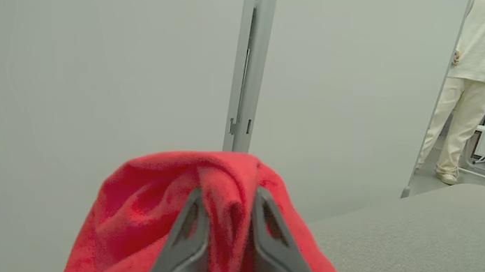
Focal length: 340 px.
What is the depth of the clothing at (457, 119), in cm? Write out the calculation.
True span ≈ 72.4 cm
Opposite edges: (438, 172), (472, 80)
Apparent span = √((472 - 438)² + (172 - 80)²) = 98 px
Distance from the camera = focal length · true span / apparent span = 340 · 72.4 / 98 = 251.2 cm
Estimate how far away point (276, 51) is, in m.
0.768
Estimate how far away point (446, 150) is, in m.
2.614
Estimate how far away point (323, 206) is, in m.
1.101
